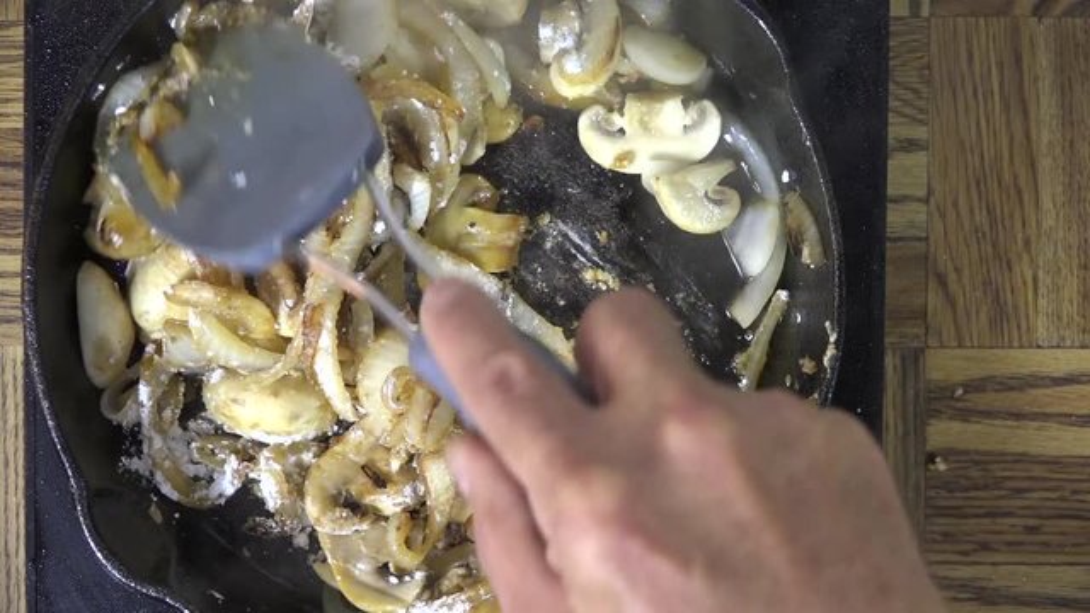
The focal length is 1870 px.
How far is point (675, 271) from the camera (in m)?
0.628
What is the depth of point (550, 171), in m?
0.623
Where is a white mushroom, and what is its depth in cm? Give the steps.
Pixel: (649, 131)
Opposite edges: (579, 138), (721, 125)
Size in pixels = sqrt((721 - 579)^2 + (138 - 125)^2) = 143 px
Real size ≈ 4.6 cm
Distance = focal length * real size / size in pixels = 1870 * 4.6 / 143 = 60.2 cm
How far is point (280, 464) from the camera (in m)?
0.608
